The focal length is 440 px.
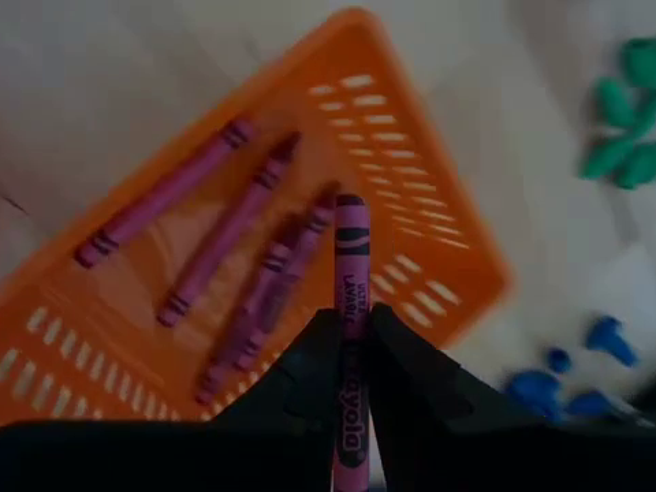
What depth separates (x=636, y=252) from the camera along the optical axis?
10.58 inches

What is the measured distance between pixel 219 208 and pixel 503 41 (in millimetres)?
142

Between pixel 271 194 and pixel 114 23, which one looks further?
pixel 271 194

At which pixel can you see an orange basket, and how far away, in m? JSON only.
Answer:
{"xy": [414, 151], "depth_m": 0.145}

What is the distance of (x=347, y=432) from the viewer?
0.093 m

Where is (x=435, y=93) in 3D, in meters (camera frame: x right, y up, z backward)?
(0.046, 0.066, -0.193)

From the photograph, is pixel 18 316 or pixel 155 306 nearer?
pixel 18 316

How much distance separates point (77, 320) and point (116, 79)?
9.1cm

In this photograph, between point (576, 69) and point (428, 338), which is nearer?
point (428, 338)

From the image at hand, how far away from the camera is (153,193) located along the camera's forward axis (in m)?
0.157

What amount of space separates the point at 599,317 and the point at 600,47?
0.156 metres

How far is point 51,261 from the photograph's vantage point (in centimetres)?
10.9

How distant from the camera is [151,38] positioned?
151 millimetres

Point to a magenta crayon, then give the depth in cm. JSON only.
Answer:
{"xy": [349, 274], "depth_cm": 9.7}

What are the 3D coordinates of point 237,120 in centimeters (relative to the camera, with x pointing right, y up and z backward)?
(-3.3, 4.5, -16.1)

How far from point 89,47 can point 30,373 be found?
10.9cm

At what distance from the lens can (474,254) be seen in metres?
0.164

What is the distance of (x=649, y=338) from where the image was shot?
0.984 ft

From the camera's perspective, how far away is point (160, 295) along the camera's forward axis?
0.585ft
